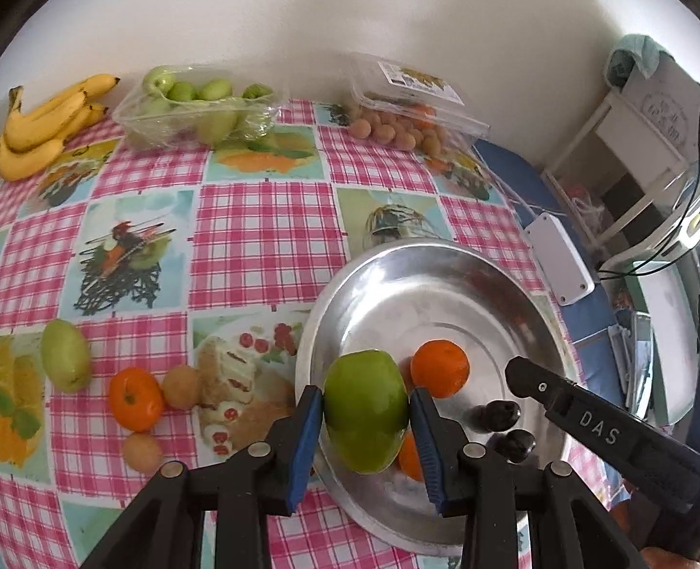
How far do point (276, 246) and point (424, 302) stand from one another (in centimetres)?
12.8

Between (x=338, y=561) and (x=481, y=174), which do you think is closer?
(x=338, y=561)

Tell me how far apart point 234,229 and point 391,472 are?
8.50 inches

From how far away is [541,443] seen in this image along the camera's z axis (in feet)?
0.62

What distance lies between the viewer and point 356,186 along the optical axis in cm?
29.0

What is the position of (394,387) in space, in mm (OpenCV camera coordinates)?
(16, 38, 105)

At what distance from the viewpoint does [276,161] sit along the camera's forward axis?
279 mm

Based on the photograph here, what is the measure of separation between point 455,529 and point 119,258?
1.049 ft

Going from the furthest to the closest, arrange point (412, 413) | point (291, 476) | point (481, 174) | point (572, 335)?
point (481, 174) → point (572, 335) → point (412, 413) → point (291, 476)

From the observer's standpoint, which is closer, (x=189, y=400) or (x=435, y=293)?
(x=189, y=400)

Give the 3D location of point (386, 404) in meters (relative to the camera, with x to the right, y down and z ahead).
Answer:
(0.013, 0.043, 0.101)

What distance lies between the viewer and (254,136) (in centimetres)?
26.8

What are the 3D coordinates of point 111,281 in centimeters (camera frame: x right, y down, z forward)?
(-18.5, -0.8, 17.7)

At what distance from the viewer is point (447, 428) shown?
0.265 feet

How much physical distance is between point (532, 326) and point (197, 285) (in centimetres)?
28.5

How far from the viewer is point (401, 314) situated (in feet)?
0.75

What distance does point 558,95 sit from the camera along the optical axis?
383mm

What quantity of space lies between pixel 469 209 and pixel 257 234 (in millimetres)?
244

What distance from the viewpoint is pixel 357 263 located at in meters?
0.20

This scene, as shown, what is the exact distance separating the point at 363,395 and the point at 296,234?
0.17 m

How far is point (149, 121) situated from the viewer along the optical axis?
205mm

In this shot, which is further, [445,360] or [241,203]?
[241,203]

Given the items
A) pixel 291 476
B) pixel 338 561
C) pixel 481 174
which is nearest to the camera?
pixel 291 476
